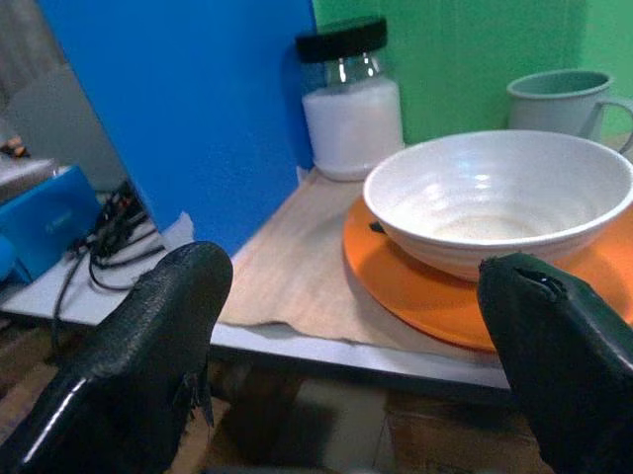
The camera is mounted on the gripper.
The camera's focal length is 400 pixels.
Which lies at the greater depth: the spot at pixel column 573, row 95 or the spot at pixel column 287, row 104? Return JSON. -> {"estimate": "spot at pixel column 287, row 104"}
What's the range from the camera to the spot at pixel column 86, row 224 in centimeters? Return JSON. -> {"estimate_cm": 48.2}
The spot at pixel column 138, row 133 is less than 50 cm from camera, true? Return JSON. -> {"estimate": true}
Depth estimate for the spot at pixel column 307, row 216, please. Use centimeters. Return JSON. -> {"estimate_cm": 40.7}
How far off is the spot at pixel column 141, row 179 from whoever took this picture in centimeters? Return JSON. -> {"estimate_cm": 28.4}
I need to know if the spot at pixel column 273, row 103 is closer than 60 cm to the camera. Return JSON. -> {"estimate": true}
Between the spot at pixel column 287, row 104 and the spot at pixel column 307, row 216, how far is it in centimeters? Return JSON. -> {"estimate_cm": 13.0}
how far the spot at pixel column 141, row 179 from the spot at pixel column 573, row 95
Use centimeters. Return JSON. -> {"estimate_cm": 34.9}
